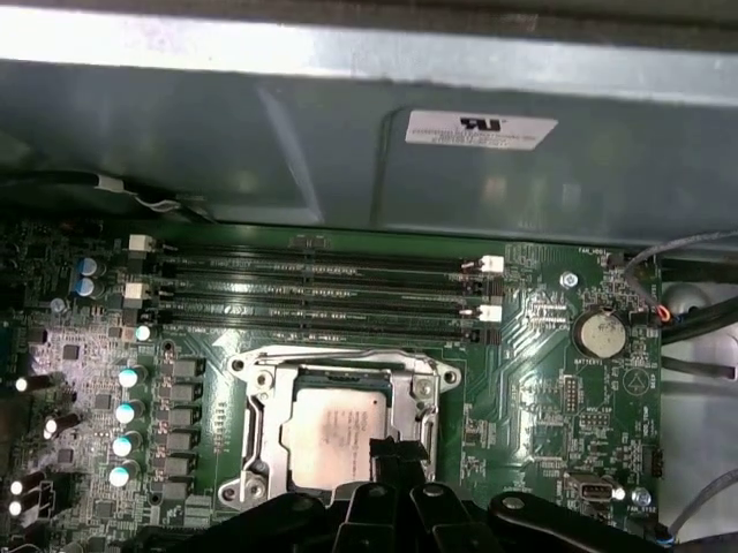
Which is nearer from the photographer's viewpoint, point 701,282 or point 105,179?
point 105,179

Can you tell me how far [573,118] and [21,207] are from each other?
206mm

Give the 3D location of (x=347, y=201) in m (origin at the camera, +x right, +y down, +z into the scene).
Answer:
(-0.008, -0.029, 0.162)

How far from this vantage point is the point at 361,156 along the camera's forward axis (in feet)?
0.385

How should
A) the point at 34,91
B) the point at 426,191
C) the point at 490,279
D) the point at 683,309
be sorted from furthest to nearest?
the point at 683,309 → the point at 490,279 → the point at 426,191 → the point at 34,91

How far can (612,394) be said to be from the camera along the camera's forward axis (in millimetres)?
204

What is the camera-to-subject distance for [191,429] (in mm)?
199

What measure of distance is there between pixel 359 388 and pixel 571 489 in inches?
4.10

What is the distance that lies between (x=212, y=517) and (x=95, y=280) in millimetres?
115

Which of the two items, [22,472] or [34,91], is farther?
[22,472]

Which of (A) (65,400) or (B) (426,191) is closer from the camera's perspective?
(B) (426,191)

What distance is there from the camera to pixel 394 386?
0.195 m

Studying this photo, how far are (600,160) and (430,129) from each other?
1.74 inches

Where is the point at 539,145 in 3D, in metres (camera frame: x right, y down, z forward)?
(0.039, -0.031, 0.104)

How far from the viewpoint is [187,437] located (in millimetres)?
193

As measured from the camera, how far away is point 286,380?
0.640ft

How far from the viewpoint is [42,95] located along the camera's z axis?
9.8cm

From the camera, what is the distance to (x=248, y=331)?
7.99 inches

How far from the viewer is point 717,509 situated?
0.213 m

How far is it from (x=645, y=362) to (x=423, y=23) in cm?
20.1

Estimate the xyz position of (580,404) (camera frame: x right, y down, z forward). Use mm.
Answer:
(95, 55, 203)

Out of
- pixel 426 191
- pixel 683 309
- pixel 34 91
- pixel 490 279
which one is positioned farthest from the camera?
pixel 683 309

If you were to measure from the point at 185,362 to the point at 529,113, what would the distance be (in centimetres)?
16.8
